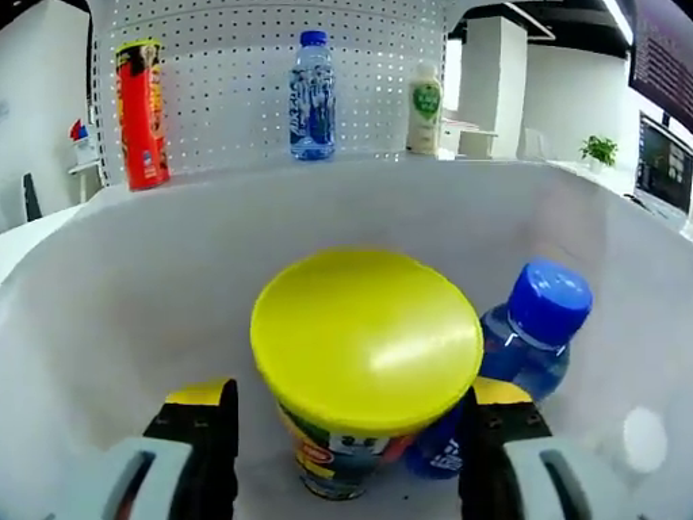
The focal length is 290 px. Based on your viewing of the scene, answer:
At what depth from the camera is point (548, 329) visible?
3.69 inches

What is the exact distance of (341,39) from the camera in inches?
15.75

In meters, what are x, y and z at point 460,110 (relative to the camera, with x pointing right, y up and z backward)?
(1.839, 2.370, -3.846)

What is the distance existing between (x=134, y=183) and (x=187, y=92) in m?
0.18

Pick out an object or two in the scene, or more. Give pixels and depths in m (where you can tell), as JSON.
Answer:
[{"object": "yellow lid", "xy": [366, 347], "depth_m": 0.072}, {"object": "blue-capped bottle", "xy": [531, 329], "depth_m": 0.099}, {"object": "white basket", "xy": [54, 322]}]

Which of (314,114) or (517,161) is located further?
(314,114)

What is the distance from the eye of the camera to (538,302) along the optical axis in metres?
0.10

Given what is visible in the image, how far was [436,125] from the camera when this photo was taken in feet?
1.49

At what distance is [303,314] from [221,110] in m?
0.45

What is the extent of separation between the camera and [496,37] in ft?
8.96

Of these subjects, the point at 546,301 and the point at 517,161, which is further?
the point at 517,161

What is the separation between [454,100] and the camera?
12.849 feet

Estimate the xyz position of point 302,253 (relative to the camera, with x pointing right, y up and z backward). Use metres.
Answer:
(-0.022, 0.003, -0.141)

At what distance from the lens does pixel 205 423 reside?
0.07m

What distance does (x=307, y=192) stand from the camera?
0.13 m

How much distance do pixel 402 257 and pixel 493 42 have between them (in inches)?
182.87

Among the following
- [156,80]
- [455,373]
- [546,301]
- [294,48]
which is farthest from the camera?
[294,48]

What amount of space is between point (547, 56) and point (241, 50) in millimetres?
5335
